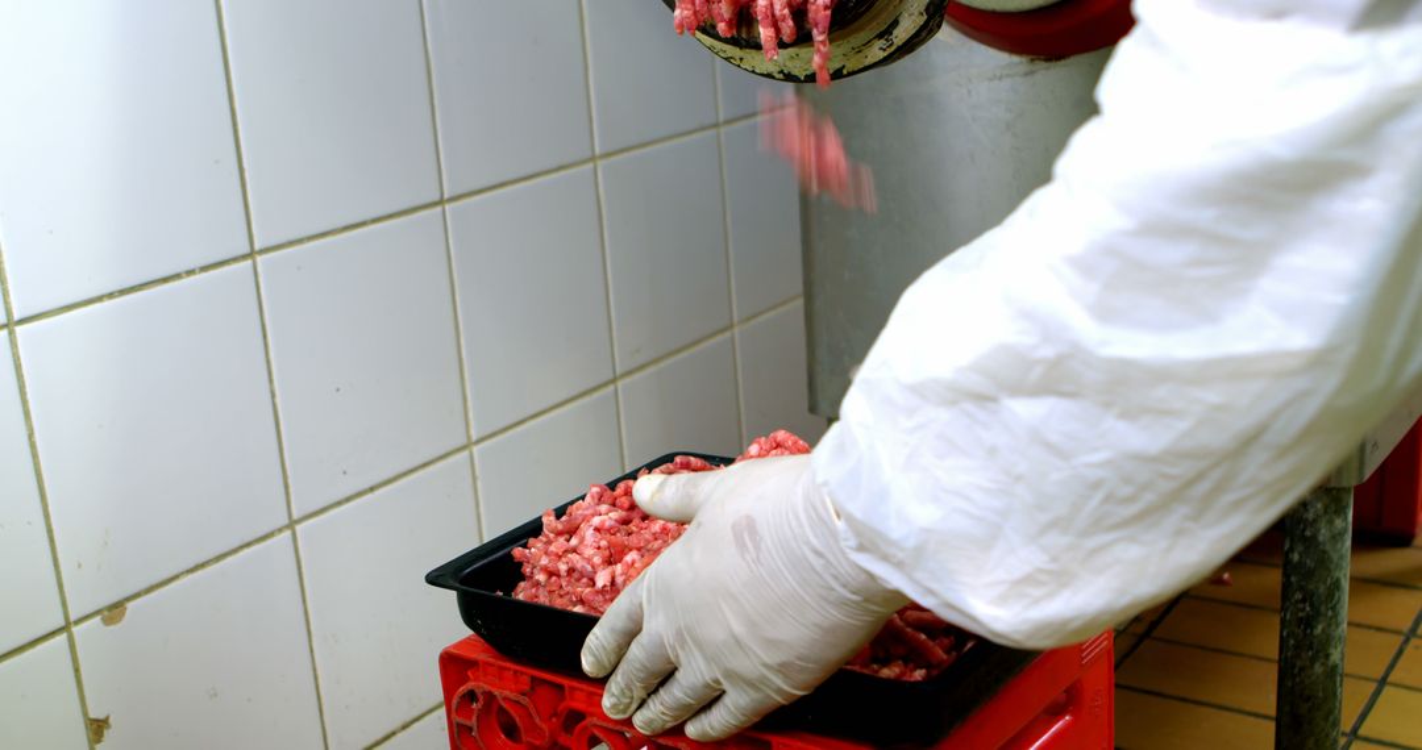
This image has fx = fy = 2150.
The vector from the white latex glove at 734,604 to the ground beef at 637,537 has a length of seventeen centimetres.
